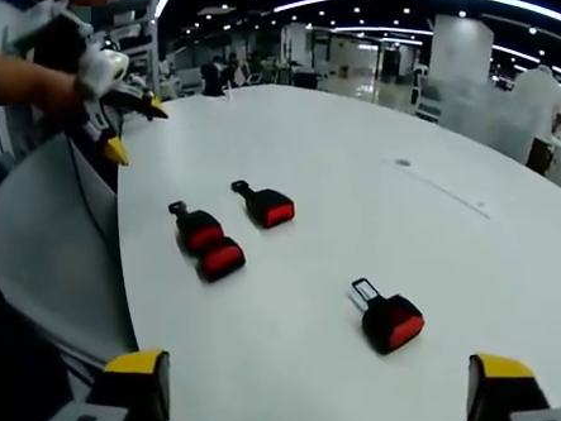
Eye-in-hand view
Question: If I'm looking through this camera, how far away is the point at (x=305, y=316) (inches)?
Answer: The camera is 10 inches from the point at (x=305, y=316).

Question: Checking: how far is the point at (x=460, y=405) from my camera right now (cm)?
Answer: It's about 15 centimetres away.

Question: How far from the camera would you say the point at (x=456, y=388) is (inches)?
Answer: The depth is 6 inches.

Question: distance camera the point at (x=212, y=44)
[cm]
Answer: Maybe 511 centimetres.

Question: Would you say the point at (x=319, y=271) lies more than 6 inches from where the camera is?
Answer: yep

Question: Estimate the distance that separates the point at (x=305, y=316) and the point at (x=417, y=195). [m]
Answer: About 0.34 metres, straight-line.

